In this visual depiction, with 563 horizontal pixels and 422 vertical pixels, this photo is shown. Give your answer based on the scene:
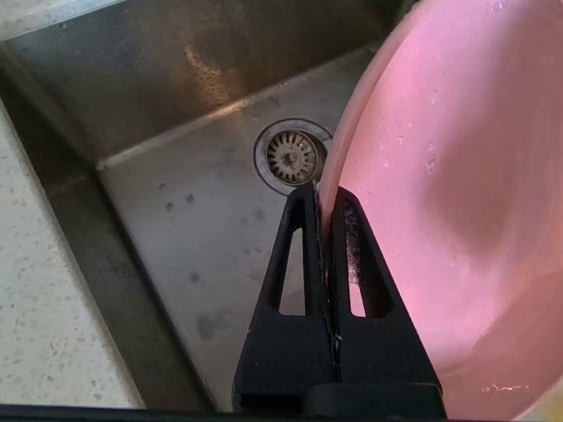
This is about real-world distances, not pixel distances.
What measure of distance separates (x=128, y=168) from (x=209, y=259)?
0.149m

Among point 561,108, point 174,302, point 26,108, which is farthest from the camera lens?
point 174,302

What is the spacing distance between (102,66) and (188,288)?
24.2cm

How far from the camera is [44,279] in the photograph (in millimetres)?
226

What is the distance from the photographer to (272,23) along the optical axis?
43.2 cm

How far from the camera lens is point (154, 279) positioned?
0.439 metres

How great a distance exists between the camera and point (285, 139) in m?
0.518

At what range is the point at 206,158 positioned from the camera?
1.618 ft

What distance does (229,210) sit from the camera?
0.478 meters

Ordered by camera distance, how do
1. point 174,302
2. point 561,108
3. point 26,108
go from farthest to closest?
point 174,302 → point 26,108 → point 561,108

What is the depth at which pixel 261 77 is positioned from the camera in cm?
50.4

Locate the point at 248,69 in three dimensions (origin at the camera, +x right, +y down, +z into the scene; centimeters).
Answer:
(-3.9, -17.2, 47.7)

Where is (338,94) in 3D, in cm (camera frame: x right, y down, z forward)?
(8.0, -16.4, 55.2)

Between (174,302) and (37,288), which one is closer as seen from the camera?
(37,288)

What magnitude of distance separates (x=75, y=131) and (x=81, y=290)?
9.46 inches

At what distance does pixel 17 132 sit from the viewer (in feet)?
0.869

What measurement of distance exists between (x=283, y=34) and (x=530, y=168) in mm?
336

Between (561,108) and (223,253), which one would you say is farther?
(223,253)

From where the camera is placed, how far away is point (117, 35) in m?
0.342

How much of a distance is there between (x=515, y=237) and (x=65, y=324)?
9.97 inches

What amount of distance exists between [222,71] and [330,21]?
15.2cm

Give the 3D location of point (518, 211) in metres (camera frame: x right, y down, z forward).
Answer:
(0.128, 0.000, 0.210)

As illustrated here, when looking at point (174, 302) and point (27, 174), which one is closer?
point (27, 174)
